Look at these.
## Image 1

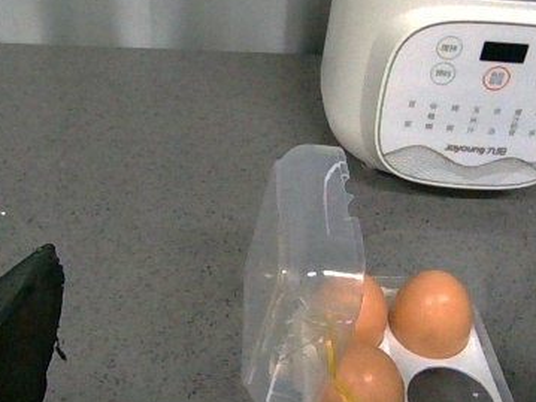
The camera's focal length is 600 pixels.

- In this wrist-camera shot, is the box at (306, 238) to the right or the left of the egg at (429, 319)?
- Left.
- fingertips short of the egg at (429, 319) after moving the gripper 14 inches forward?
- No.
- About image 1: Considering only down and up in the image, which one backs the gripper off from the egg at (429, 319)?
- Up.
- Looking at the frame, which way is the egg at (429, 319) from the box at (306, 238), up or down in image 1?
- Down.
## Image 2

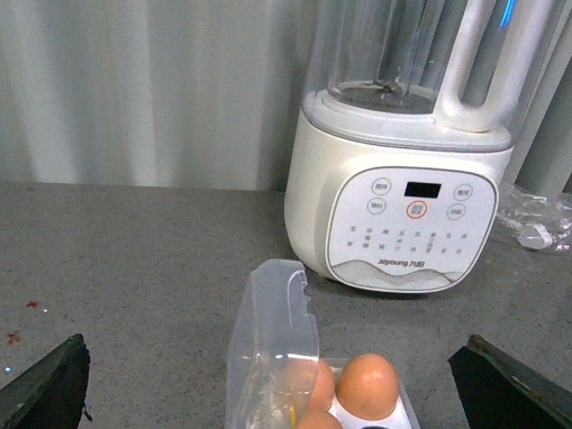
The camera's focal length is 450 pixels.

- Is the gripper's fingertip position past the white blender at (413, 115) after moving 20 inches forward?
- Yes.
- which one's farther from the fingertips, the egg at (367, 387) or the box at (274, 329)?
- The egg.
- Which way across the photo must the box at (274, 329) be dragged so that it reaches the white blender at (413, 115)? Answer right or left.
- Right.
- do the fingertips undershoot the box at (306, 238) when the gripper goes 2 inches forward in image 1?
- Yes.
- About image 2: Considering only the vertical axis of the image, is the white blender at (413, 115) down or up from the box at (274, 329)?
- Up.
